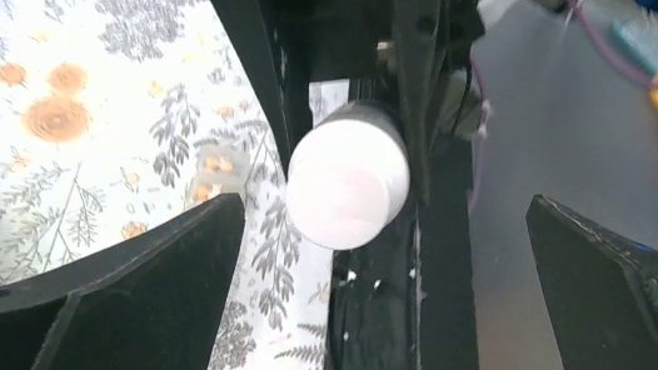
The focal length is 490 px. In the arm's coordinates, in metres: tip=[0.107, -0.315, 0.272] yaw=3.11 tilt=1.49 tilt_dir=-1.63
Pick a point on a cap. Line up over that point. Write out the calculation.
Cap: pixel (348, 180)
Spot straight below the gripper: (347, 254)
Offset right in the picture ≈ -0.007 m
Offset up in the picture ≈ 0.020 m
Picture right, in the arm's axes = (cos(yaw), sin(yaw)) = (cos(3.11), sin(3.11)) = (-1.000, 0.032)
Picture up, in the arm's axes = (-sin(yaw), cos(yaw)) = (-0.032, -1.000)
Move = offset right · picture right + offset up · picture up = -0.007 · (-1.000, 0.032) + 0.020 · (-0.032, -1.000) = (0.006, -0.020) m
Target = tip + move = (0.107, -0.315) + (0.006, -0.020) = (0.113, -0.335) m
Length of the move = √(0.006² + (-0.020)²) = 0.021 m
Lined up before moving (within 0.02 m)? 0.021 ≥ 0.02, so no
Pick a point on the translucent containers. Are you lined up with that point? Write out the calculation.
Translucent containers: pixel (220, 165)
Spot straight below the gripper: (347, 254)
Offset right in the picture ≈ -0.057 m
Offset up in the picture ≈ 0.148 m
Picture right, in the arm's axes = (cos(yaw), sin(yaw)) = (cos(3.11), sin(3.11)) = (-1.000, 0.032)
Picture up, in the arm's axes = (-sin(yaw), cos(yaw)) = (-0.032, -1.000)
Move = offset right · picture right + offset up · picture up = -0.057 · (-1.000, 0.032) + 0.148 · (-0.032, -1.000) = (0.052, -0.150) m
Target = tip + move = (0.107, -0.315) + (0.052, -0.150) = (0.159, -0.465) m
Length of the move = √(0.052² + (-0.150)²) = 0.159 m
Lined up (within 0.02 m)? 0.159 ≥ 0.02, so no
